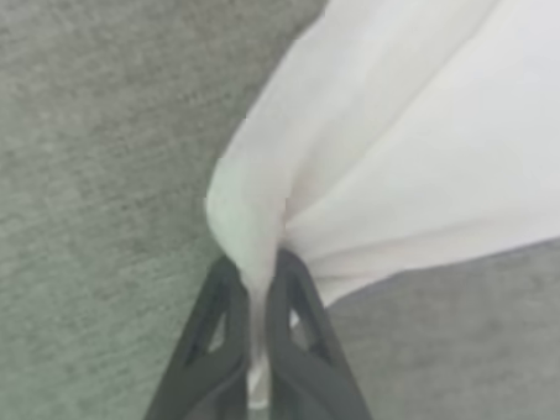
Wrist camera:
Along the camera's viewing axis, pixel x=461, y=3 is 3.6 in out.
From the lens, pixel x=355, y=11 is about 3.6 in away.
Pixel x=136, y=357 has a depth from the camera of 4.1 in.
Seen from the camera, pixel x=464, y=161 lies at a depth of 3.7 in.
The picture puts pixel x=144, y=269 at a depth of 3.9 in.
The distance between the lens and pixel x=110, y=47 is 3.7 in.
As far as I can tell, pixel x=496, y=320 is 4.1 in from the camera.
